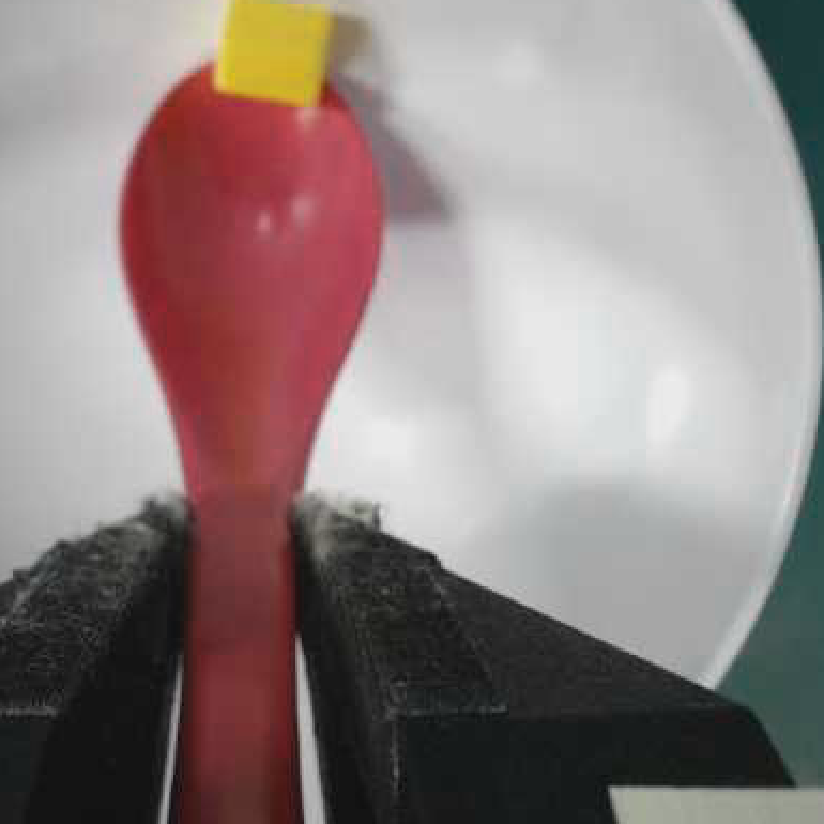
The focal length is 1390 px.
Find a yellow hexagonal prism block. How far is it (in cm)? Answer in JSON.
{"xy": [275, 48], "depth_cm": 19.7}
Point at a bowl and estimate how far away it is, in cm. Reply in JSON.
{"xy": [591, 322], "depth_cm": 20.3}
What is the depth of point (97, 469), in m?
0.23
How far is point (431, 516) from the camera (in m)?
0.22
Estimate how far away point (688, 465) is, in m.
0.19
